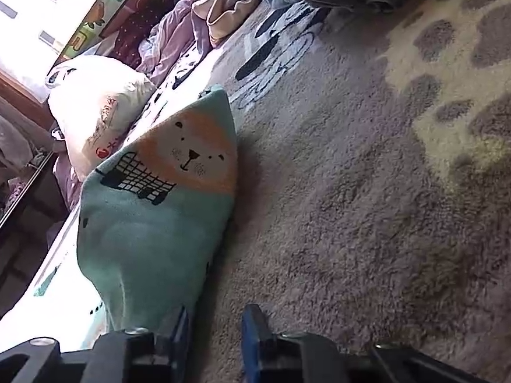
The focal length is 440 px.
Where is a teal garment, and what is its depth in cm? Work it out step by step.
Location: (155, 206)
Opposite edges: (81, 200), (229, 214)
Apparent span = sqrt((229 - 81)^2 + (214 - 200)^2) = 149 px
Real span: about 7.3 cm
Depth = focal length * real span / apparent span = 440 * 7.3 / 149 = 21.6 cm
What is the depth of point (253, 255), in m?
0.186
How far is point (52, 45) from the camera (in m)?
1.837
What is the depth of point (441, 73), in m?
0.143
